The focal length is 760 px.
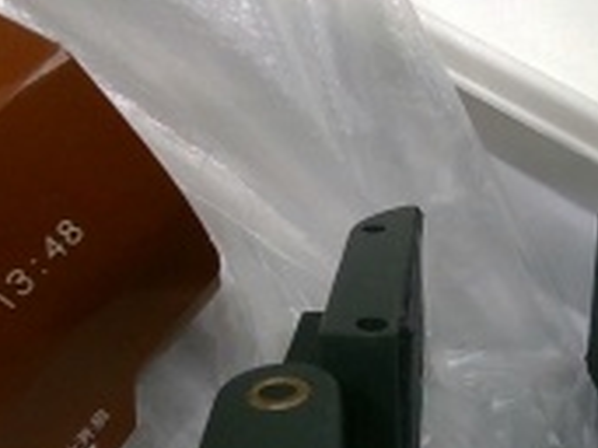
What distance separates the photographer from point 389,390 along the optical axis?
2.67 inches

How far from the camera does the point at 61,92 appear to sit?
72 mm

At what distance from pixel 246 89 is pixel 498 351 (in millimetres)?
55

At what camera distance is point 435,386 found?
3.74 inches

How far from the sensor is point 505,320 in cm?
9.9

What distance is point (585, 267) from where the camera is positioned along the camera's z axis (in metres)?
0.114

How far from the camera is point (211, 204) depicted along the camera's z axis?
12.0cm

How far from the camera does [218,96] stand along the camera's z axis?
0.394 feet

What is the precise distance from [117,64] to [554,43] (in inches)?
3.06

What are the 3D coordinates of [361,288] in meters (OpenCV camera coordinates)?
(0.006, 0.006, 0.075)

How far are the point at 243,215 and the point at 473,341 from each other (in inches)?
1.49

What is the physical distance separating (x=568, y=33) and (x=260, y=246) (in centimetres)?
7.7

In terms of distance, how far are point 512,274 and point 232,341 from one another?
0.039m

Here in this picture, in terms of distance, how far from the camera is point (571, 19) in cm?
14.3

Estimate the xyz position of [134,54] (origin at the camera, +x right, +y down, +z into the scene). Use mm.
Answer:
(-25, -26, 127)

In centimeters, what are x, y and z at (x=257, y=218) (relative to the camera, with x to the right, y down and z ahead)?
(-0.5, -0.1, 11.1)

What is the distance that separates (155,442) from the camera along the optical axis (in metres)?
0.094
